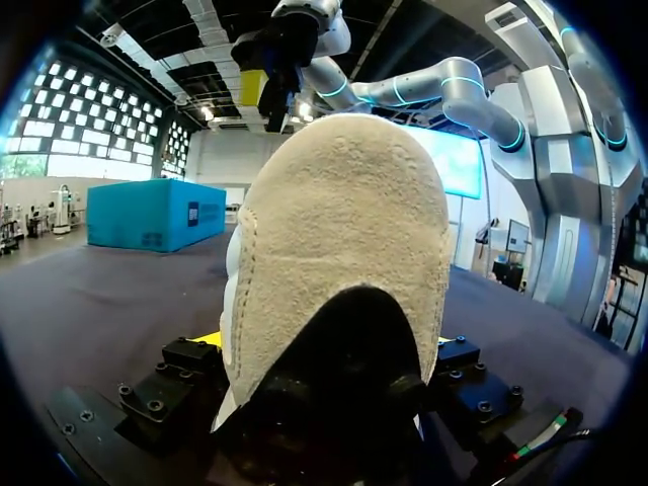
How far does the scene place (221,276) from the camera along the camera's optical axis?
25.9 cm

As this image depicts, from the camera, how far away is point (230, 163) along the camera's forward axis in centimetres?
579.3

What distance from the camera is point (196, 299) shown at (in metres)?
0.186

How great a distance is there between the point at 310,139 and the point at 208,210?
550 millimetres

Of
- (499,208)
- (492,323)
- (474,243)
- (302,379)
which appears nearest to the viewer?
(302,379)

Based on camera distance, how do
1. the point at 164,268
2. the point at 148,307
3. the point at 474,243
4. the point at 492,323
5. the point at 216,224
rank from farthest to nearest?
1. the point at 474,243
2. the point at 216,224
3. the point at 164,268
4. the point at 492,323
5. the point at 148,307

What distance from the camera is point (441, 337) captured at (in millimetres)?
156

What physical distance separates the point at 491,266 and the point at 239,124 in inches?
288.28

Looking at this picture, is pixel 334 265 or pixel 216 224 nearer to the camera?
pixel 334 265

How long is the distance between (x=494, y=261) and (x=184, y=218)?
274.5cm

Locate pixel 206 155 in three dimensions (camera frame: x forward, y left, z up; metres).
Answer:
(5.566, 3.647, 2.910)

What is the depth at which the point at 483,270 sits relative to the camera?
2259 millimetres

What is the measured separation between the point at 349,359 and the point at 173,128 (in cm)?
731.8

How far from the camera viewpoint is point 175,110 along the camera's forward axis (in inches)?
165.65

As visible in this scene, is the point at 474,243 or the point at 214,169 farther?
the point at 214,169

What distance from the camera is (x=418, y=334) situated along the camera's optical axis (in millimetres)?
51

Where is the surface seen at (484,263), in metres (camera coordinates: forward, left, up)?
(2.265, -2.174, -0.211)

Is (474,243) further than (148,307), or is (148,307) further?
(474,243)

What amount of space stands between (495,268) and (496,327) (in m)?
2.464

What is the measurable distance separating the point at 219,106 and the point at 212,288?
696.9 cm

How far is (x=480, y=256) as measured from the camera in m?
2.368

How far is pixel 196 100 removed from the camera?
415.7 cm

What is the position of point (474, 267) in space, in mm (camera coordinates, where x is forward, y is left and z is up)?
(2461, -2145, -279)
